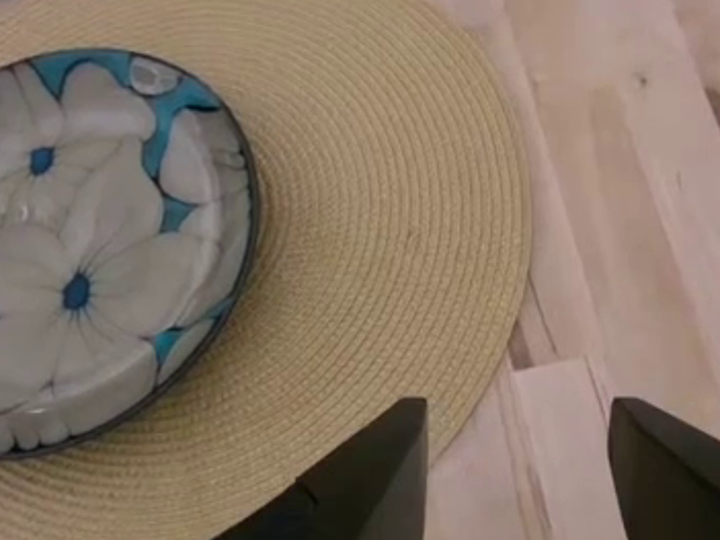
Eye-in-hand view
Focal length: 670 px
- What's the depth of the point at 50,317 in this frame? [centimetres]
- 34.4cm
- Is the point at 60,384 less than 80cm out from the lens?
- yep
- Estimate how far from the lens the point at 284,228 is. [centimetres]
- 34.7cm
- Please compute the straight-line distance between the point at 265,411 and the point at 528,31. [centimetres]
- 24.4cm
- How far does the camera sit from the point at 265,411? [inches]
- 12.3in
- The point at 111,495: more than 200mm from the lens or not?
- yep
